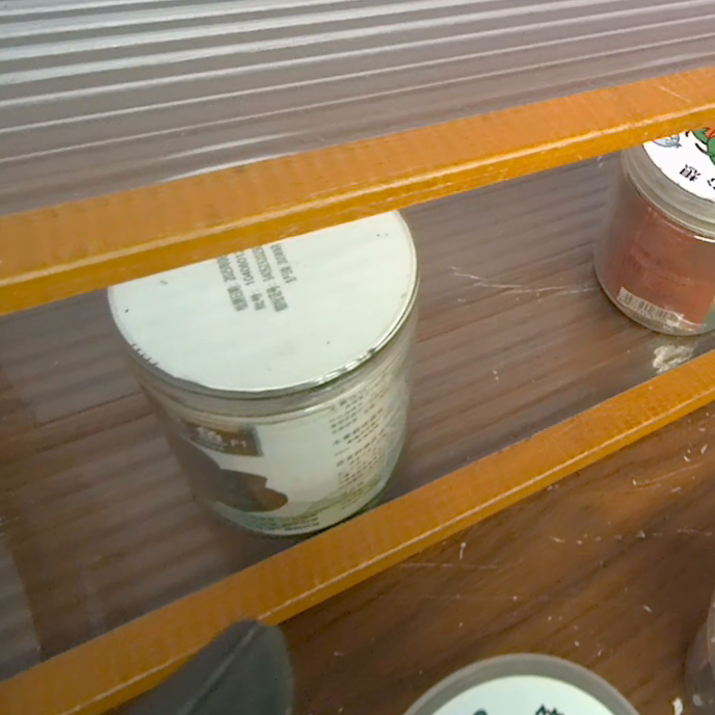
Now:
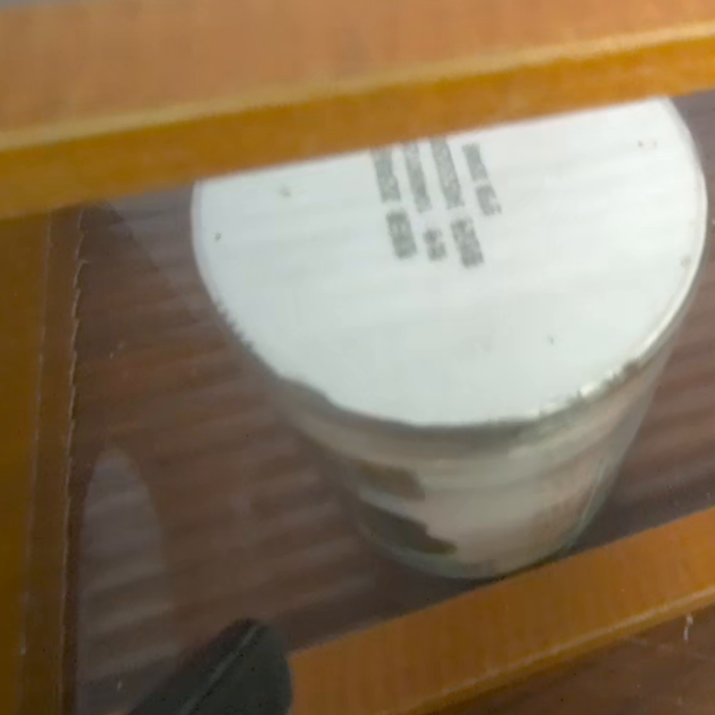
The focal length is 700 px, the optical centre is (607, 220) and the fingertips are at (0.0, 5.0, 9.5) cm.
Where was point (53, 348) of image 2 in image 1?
out of view
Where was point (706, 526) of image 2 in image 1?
[465, 476]
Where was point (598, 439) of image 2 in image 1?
[367, 403]
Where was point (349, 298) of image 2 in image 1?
[208, 333]
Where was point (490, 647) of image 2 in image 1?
[317, 572]
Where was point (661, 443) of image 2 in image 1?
[437, 431]
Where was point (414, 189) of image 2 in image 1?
[243, 273]
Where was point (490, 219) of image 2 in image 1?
[290, 284]
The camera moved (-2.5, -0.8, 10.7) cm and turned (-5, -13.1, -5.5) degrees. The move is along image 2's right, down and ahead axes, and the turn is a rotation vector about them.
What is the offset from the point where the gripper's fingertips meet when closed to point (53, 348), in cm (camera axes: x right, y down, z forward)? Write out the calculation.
In image 1: out of view, so can't triangulate
Estimated depth ≈ 19.2 cm
Right of the camera ≈ -15.2 cm
Down from the camera ≈ 3.2 cm
From the fingertips = (right, down, depth) - fingertips = (-15.2, 3.2, 19.2) - (0.0, 5.0, 9.5) = (-15.2, -1.8, 9.7) cm
Between the fingers? no
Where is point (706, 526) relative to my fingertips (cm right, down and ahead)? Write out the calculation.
In image 1: (465, 476)
Lens distortion: small
Without the rotation = (465, 476) rotated by (5, 13.1, 5.5) degrees = (609, 397)
Parallax in y = 397 - 526 = -129 px
Pixels from centre = 397 - 220 = 177 px
Depth = (focal length · move down - pixels from centre · move ahead) / parallax = (700 · (-0.8) - 177 · 10.7) / (-129) = (-560 - 1893.9) / (-129) = -2453.9 / (-129) = 19.0 cm
Right of the camera ≈ 2.7 cm
Down from the camera ≈ 7.7 cm
From the fingertips = (right, down, depth) - fingertips = (2.7, 7.7, 19.0) - (0.0, 5.0, 9.5) = (2.7, 2.7, 9.5) cm
Between the fingers? no
